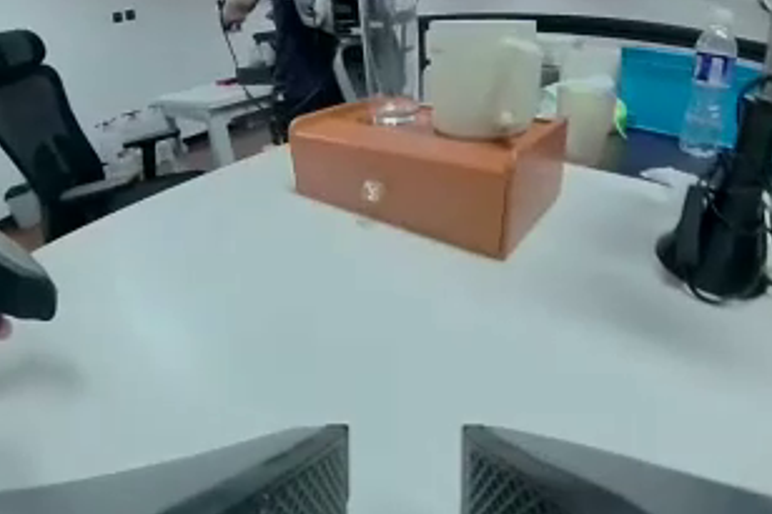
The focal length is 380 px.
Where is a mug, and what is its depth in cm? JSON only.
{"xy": [487, 81], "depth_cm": 28.1}
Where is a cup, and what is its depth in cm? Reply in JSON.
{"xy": [387, 13], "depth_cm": 32.4}
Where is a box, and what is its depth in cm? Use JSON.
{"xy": [477, 196], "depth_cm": 27.2}
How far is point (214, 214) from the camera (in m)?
0.38
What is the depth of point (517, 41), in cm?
26.3
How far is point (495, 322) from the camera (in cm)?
23.1
